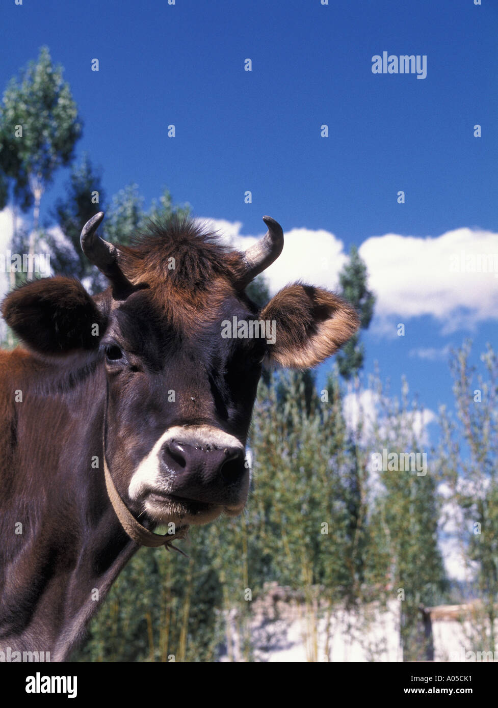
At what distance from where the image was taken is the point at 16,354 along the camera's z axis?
14.2ft

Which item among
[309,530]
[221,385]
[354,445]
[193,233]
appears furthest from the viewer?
[354,445]

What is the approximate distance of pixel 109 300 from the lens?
3768 mm

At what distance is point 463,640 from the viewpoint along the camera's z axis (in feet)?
50.1

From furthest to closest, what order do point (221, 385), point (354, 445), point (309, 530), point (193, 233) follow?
point (354, 445) > point (309, 530) > point (193, 233) > point (221, 385)

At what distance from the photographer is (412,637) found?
1501 cm

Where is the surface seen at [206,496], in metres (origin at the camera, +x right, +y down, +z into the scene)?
(-0.20, 0.66, 2.93)

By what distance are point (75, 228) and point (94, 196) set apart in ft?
56.0

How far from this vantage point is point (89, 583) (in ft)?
11.8

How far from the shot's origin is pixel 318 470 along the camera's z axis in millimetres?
14297

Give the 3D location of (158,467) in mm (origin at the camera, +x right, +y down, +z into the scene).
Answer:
(-422, 531, 2959)

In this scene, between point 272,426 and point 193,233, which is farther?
point 272,426

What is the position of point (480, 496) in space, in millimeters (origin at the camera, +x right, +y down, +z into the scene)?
(5048, 3112, 13766)

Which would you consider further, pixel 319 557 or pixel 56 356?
pixel 319 557

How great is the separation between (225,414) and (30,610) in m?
1.64

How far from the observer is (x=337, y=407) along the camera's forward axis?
1525cm

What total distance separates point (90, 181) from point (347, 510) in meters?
15.8

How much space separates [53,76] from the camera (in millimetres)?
23688

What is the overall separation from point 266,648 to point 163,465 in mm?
13962

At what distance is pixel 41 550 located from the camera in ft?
11.9

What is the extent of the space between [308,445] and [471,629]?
5.19 m

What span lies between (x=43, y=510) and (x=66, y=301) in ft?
4.05

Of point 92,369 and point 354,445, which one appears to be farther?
point 354,445
